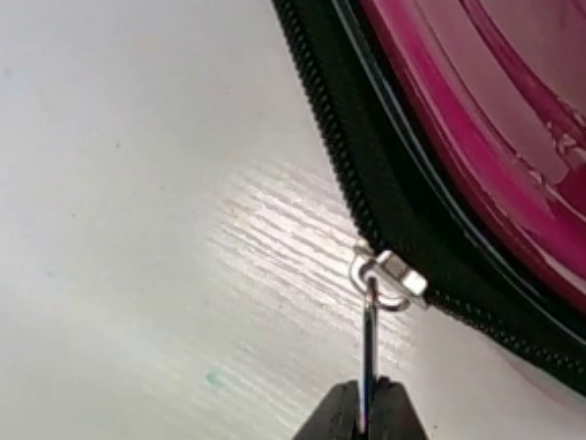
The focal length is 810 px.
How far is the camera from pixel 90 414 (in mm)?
250

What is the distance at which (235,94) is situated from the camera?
0.902 feet

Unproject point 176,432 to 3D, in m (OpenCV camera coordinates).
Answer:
(-0.036, 0.065, 0.242)

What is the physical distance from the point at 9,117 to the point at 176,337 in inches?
4.03

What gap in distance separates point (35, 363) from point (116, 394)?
0.098 ft

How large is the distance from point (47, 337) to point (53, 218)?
4.0 centimetres

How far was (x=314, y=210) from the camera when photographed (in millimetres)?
254

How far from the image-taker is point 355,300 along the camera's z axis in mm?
242

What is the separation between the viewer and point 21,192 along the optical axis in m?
0.281

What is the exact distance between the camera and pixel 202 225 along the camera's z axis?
262 mm

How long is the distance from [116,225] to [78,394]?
5.6cm

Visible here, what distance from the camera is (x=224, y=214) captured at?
0.261m

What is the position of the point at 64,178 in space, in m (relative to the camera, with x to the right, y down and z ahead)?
(-0.076, -0.013, 0.279)

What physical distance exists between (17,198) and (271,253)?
0.299ft

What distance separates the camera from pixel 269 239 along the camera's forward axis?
0.837 feet

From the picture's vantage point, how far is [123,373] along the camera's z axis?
25.2 centimetres

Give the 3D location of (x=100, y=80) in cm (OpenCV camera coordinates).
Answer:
(-6.5, -4.7, 28.9)
